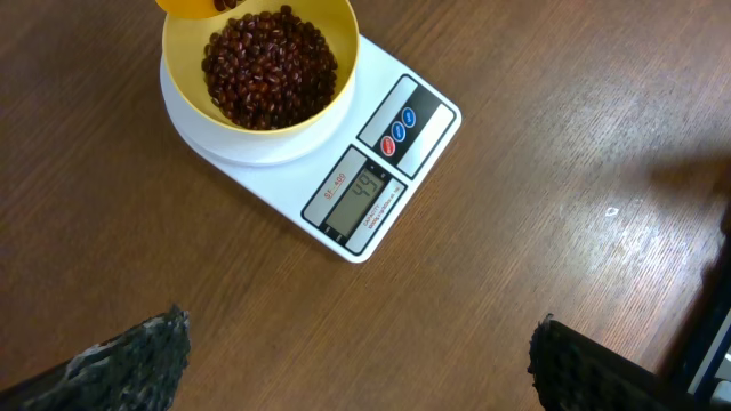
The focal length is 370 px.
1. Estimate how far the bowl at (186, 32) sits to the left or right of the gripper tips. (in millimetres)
117 mm left, roughly.
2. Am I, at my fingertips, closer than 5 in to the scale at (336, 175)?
nope
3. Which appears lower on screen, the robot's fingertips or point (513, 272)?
In the 2D image, the robot's fingertips appear lower than point (513, 272).
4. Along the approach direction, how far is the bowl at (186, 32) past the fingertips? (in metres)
Approximately 0.19 m.
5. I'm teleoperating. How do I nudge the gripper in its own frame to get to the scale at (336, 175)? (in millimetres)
Move 22 mm left, 31 mm down and 194 mm forward.
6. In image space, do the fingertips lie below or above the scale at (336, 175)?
In the picture, the fingertips are below the scale at (336, 175).
